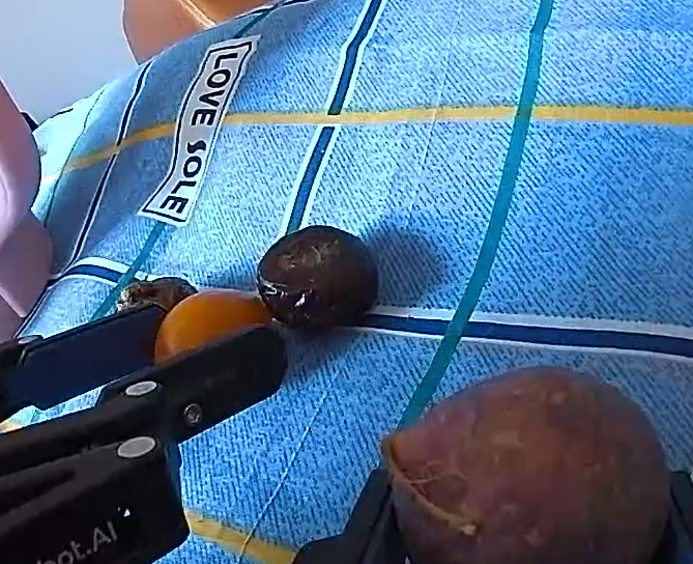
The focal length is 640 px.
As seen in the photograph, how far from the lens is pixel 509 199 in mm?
198

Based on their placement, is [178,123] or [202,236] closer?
[202,236]

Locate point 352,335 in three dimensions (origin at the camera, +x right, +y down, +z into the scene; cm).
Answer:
(0.2, 1.6, 19.5)

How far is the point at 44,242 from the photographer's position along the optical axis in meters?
0.339

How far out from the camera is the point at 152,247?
0.905 ft

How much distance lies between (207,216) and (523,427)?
0.648 feet

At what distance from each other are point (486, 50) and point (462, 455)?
0.173 meters

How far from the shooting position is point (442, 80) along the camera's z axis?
227 mm

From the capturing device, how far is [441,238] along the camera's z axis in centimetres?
20.4

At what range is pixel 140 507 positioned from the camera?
0.098 metres

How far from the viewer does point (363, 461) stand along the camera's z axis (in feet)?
0.525

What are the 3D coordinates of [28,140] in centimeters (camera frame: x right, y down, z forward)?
(-14.8, -6.3, 25.8)

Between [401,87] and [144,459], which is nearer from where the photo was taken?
[144,459]

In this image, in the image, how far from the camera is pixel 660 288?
157mm

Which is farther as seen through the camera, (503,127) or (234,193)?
(234,193)

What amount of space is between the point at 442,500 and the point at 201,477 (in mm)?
110

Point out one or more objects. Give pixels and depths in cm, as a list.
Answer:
- purple-brown passion fruit (533, 489): 8.5 cm

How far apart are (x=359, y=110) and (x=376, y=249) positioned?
6.3cm
